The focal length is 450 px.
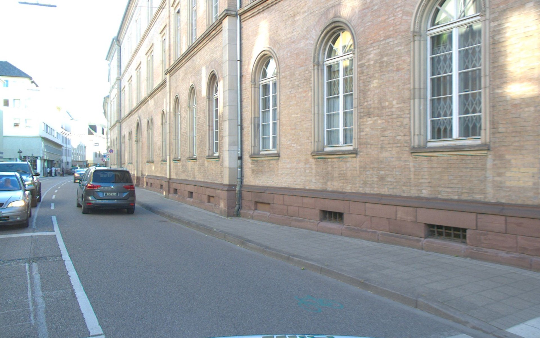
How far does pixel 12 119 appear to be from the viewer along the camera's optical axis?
72969 millimetres

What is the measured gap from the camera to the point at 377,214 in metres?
9.14

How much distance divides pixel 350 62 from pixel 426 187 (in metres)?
3.66

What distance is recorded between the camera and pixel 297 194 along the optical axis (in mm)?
11384

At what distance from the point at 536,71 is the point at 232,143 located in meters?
8.90

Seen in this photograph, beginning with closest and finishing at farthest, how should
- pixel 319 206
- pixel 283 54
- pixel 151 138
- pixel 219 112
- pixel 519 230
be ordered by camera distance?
1. pixel 519 230
2. pixel 319 206
3. pixel 283 54
4. pixel 219 112
5. pixel 151 138

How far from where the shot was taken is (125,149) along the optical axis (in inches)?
1750

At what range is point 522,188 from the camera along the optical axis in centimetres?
681

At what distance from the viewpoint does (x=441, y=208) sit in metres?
7.89

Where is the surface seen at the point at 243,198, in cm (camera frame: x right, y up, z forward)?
(-94, -92, 1372)

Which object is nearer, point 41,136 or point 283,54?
point 283,54

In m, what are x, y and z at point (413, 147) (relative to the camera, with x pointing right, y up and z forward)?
(2.59, 0.34, 8.43)

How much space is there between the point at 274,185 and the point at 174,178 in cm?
1042

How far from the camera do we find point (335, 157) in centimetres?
1036

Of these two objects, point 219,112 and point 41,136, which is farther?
point 41,136

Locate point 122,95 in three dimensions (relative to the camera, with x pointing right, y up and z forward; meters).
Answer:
(-15.46, 6.85, 46.13)

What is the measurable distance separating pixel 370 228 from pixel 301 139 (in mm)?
3110

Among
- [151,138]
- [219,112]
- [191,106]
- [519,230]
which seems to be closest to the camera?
[519,230]

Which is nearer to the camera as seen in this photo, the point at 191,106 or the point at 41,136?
the point at 191,106

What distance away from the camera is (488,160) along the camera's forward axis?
717cm

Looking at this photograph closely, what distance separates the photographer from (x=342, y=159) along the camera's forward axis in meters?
10.1

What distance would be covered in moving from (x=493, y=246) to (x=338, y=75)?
5459 mm

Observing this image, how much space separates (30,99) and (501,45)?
3150 inches
